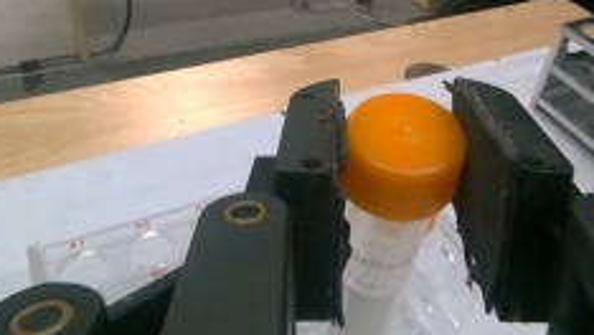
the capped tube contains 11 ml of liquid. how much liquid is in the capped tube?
11 ml
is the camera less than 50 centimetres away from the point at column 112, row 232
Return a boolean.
True
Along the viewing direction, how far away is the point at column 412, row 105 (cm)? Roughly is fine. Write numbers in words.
Eleven centimetres.
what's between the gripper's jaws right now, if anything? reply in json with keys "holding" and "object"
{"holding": true, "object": "clear plastic tube with an orange screw cap"}
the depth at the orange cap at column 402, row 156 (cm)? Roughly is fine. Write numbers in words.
Ten centimetres.
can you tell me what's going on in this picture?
a black robot gripper has its jaws around an orange-capped plastic tube above a clear rack on a white-covered table.
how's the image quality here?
a bit soft and low-res
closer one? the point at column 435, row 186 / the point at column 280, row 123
The point at column 435, row 186.
